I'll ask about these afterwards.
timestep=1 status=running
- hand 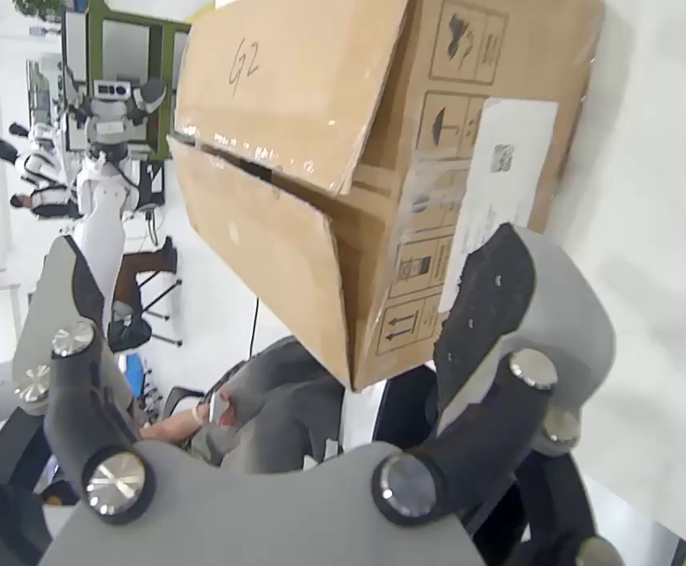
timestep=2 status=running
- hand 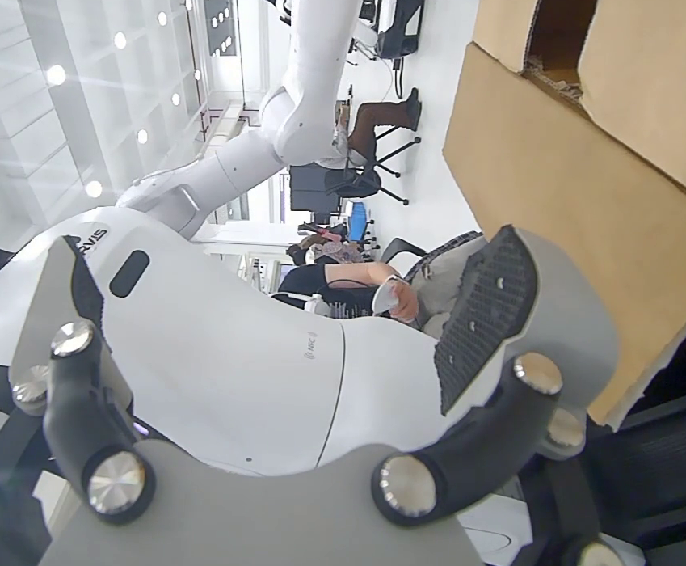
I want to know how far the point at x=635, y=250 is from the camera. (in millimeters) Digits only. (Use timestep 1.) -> 260
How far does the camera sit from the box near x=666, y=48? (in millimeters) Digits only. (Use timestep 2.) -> 145
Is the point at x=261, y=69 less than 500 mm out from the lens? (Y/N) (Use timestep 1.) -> Y
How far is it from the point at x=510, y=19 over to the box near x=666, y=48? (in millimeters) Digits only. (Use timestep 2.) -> 154
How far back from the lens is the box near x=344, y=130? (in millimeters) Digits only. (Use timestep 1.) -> 193
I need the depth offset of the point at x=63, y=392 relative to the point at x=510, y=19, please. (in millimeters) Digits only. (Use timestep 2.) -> -195
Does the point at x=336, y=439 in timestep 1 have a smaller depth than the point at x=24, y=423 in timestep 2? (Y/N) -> N
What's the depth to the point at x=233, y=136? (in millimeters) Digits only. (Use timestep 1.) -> 291
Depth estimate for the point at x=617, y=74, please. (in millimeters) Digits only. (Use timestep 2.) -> 173
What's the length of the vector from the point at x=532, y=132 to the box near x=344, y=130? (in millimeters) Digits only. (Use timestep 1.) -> 121
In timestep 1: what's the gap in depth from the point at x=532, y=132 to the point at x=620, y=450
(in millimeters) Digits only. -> 62
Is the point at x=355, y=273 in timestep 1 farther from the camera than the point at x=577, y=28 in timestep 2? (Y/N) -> N
